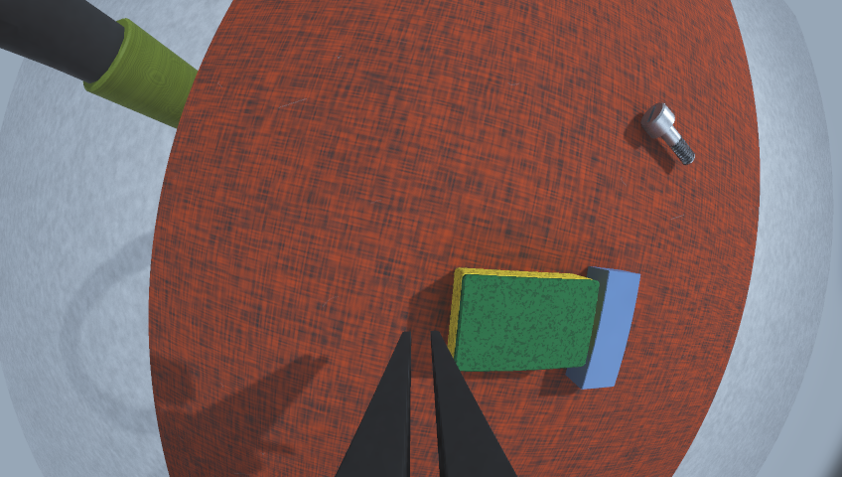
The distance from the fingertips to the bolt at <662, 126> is 23.9 cm.
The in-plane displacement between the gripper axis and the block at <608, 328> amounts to 13.2 cm right and 3.4 cm down.
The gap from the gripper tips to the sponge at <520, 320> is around 7.4 cm.
